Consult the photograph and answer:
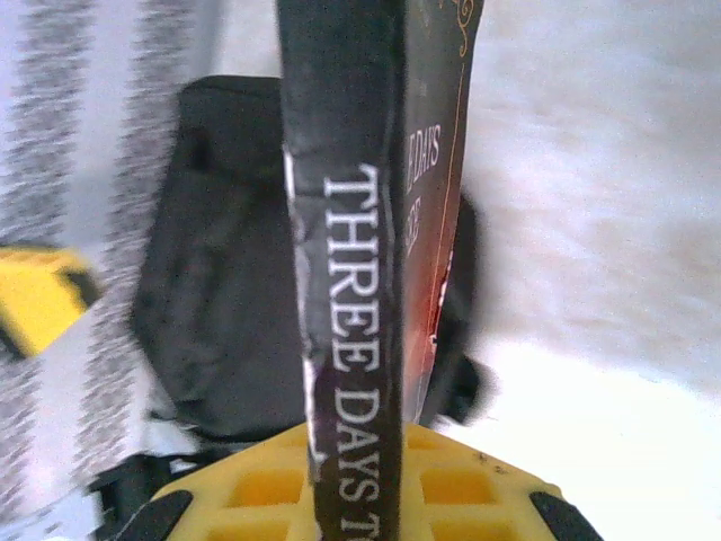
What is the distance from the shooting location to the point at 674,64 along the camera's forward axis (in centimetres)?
24.4

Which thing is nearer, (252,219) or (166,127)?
(252,219)

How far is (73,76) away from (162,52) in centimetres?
13.7

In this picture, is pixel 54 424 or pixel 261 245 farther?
pixel 54 424

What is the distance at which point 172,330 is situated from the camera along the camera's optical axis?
39.0cm

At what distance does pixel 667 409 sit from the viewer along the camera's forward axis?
23.2cm

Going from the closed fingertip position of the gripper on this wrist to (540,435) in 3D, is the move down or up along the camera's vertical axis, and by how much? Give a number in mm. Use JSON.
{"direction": "down", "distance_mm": 66}

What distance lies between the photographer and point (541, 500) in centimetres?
6.0

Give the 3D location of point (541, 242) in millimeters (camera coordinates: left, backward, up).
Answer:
(-118, -290, 21)

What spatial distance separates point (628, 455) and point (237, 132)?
378 mm

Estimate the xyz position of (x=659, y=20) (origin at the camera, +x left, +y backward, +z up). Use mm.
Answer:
(-171, -251, 146)

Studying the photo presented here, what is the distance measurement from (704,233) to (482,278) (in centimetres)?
13.1

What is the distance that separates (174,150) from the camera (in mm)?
480

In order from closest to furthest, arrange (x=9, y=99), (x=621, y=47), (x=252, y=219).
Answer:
(x=621, y=47), (x=252, y=219), (x=9, y=99)

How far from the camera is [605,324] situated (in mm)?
258

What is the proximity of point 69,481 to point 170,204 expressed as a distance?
548 millimetres

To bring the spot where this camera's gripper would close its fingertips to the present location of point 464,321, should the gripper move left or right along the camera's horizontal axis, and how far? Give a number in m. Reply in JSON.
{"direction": "right", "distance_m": 0.070}

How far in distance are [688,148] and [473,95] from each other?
15.4 cm

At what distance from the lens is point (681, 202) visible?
0.236 m

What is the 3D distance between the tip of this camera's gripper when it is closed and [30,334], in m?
0.217

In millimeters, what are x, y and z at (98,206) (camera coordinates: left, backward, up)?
(400, -670, 105)

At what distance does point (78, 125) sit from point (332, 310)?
0.748m

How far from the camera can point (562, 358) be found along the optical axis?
0.273 m

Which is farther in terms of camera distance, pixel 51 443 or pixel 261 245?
pixel 51 443

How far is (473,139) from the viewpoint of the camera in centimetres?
33.5

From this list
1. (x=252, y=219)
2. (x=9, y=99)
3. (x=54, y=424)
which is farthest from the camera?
(x=54, y=424)

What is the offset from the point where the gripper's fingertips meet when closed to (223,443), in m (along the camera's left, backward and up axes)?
(0.112, -0.265, -0.101)
